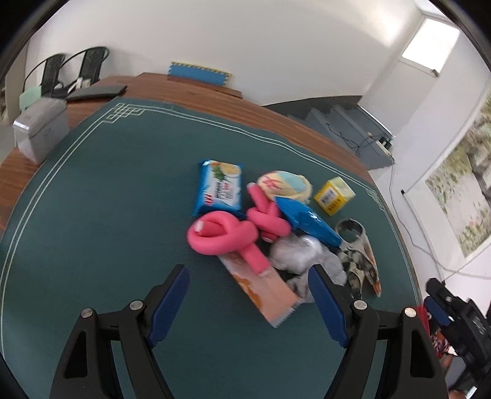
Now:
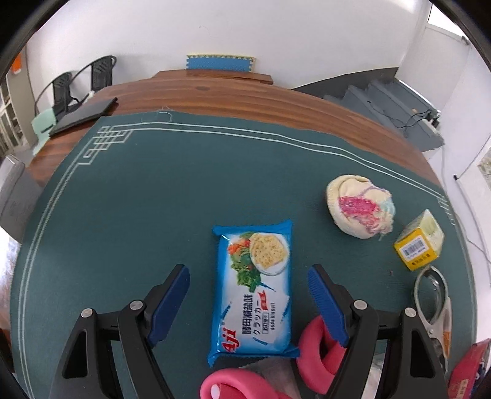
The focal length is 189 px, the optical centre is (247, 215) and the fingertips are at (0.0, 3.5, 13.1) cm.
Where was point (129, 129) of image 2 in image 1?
[142, 108]
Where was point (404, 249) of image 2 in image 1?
[321, 199]
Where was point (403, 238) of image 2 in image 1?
[319, 191]
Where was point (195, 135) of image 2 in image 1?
[190, 121]
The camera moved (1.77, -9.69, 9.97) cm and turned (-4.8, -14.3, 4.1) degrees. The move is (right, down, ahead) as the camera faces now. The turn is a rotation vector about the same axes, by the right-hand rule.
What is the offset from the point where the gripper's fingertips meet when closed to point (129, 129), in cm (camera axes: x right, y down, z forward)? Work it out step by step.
In image 1: (142, 108)
Lens distortion: too large to triangulate
Depth: about 19.7 cm
Right of the camera: about -15.9 cm
Down from the camera: about -11.5 cm
From the fingertips = (right, down, depth) - fingertips = (-15.9, -11.5, 19.7) - (0.0, 3.5, 13.1) = (-15.9, -15.0, 6.6) cm
Between the fingers? no
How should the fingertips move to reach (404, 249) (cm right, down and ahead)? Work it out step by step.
In image 1: (321, 199)
Lens distortion: too large to triangulate
Depth: about 15.2 cm
Right of the camera: about 17.1 cm
Down from the camera: about 3.7 cm
From the fingertips = (right, down, depth) - fingertips = (17.1, 3.7, 15.2) - (0.0, 3.5, 13.1) = (17.1, 0.2, 2.1) cm
Between the fingers? no
